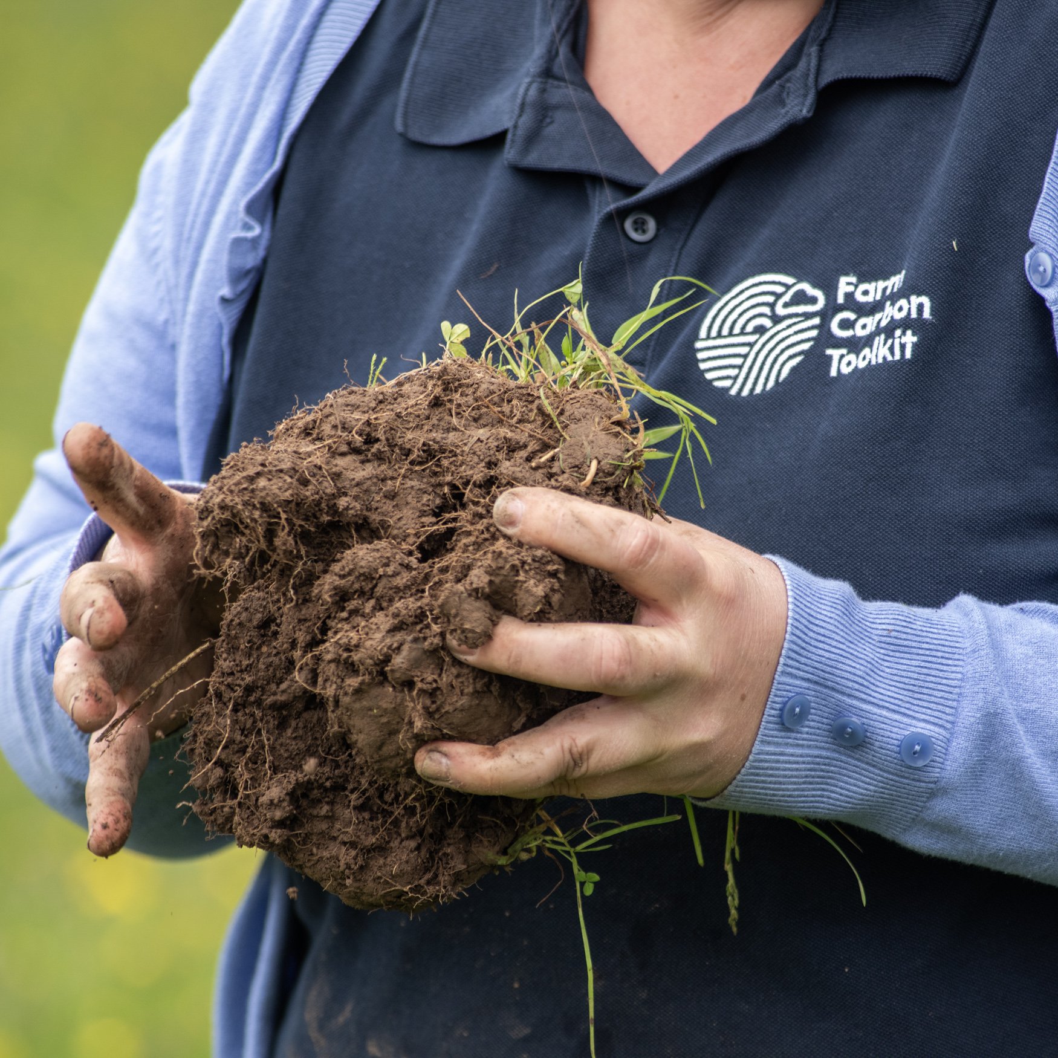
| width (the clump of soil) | 17.3 centimeters |
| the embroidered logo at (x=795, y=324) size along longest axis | 8.8 centimeters |
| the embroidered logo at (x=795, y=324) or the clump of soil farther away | the embroidered logo |
